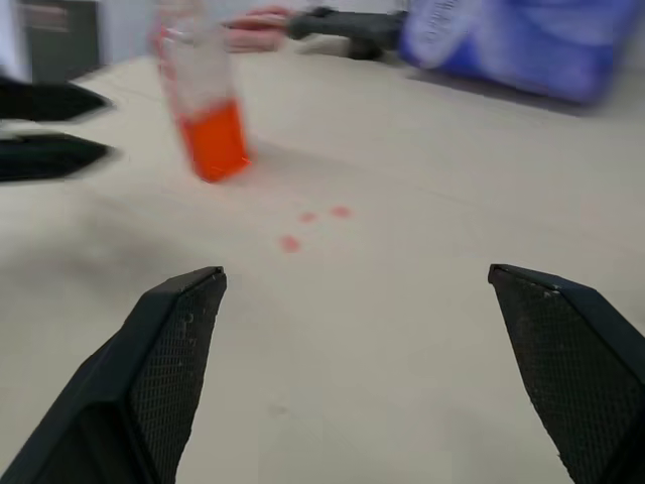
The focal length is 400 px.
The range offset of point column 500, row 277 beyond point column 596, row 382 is 0.033 m.
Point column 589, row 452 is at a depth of 0.066 m.
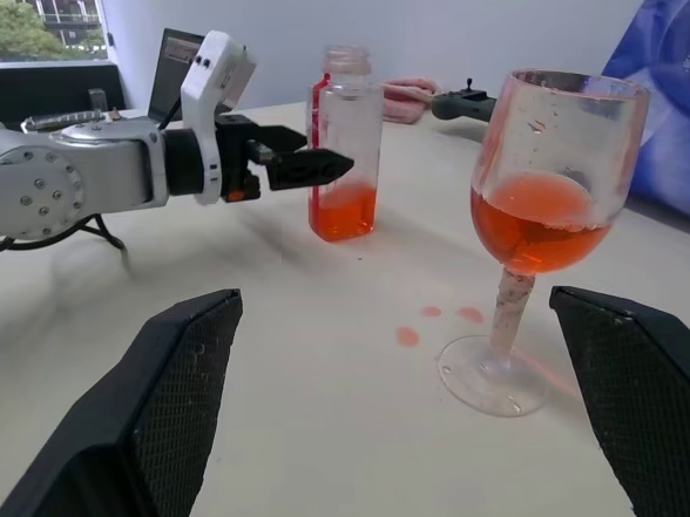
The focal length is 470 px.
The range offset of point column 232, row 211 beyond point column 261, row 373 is 0.192 m.
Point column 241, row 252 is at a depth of 0.402 m.
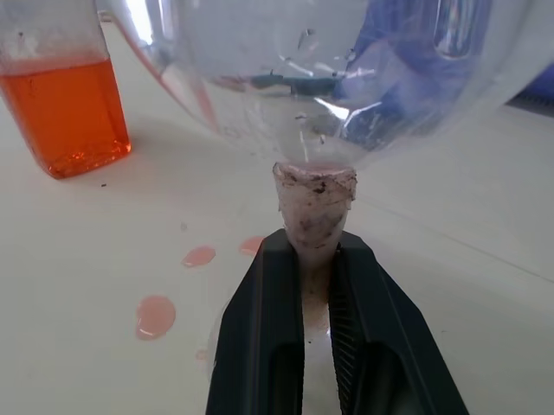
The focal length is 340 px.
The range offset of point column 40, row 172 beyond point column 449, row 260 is 0.062 m.
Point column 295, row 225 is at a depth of 0.073 m.
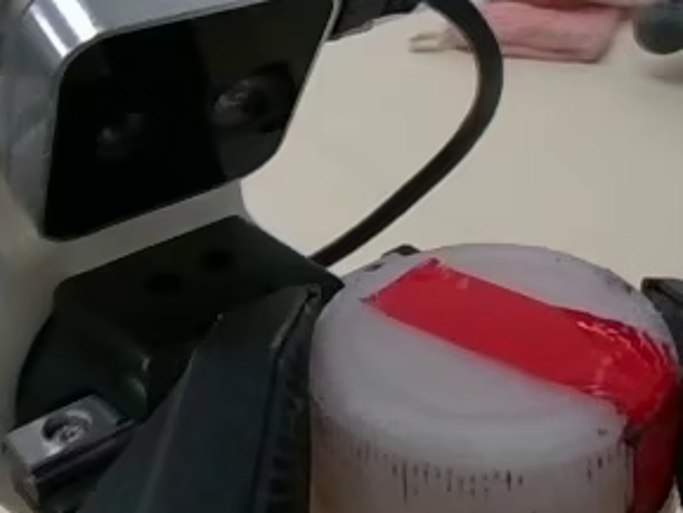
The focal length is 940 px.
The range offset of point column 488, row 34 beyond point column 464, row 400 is 0.112 m.
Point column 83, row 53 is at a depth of 0.110 m.
